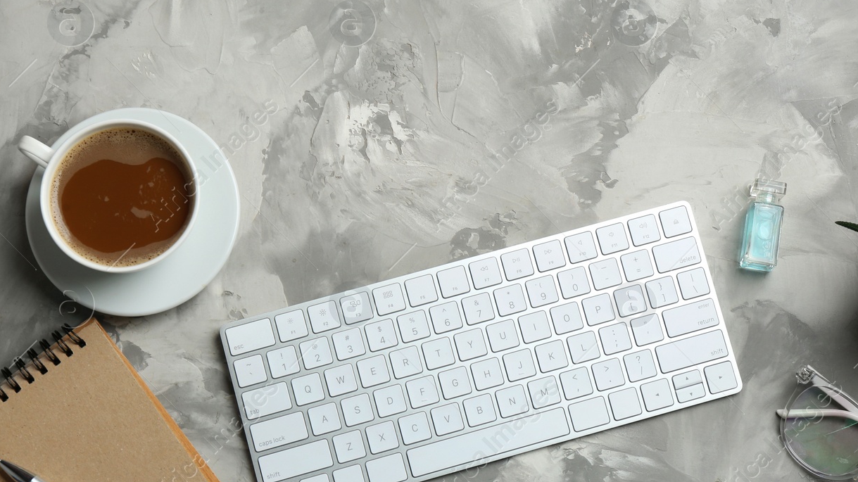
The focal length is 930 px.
[request] Which object is longer along its longest side, the keyboard key at (487,438) or the white computer keyboard at (476,359)?
A: the white computer keyboard B: the keyboard key
[reply] A
[request] Looking at the picture, what's the actual width of the white ceramic coffee cup at (53,167)?
A: 164 mm B: 77 mm
[reply] B
[request] The white saucer at (172,267): how wide?
A: 74 mm B: 179 mm C: 115 mm
[reply] C
[request] What's the range from the camera to the eyeglass lens at (828,436)?
A: 545 mm B: 3806 mm C: 1042 mm D: 1992 mm
[reply] A
